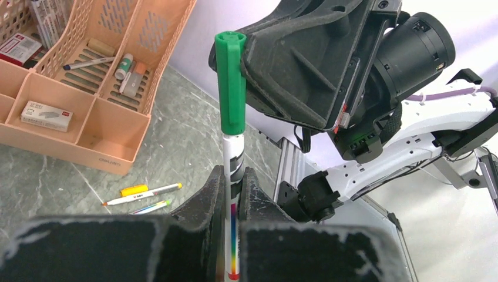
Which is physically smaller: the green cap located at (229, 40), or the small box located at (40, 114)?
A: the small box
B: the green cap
B
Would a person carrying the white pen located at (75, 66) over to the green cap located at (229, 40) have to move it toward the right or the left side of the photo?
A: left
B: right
B
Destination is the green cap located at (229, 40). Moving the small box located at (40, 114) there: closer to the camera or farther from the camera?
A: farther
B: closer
B
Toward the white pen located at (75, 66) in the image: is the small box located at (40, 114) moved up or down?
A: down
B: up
B
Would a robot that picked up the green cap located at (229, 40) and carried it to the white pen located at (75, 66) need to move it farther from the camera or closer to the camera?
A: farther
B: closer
A
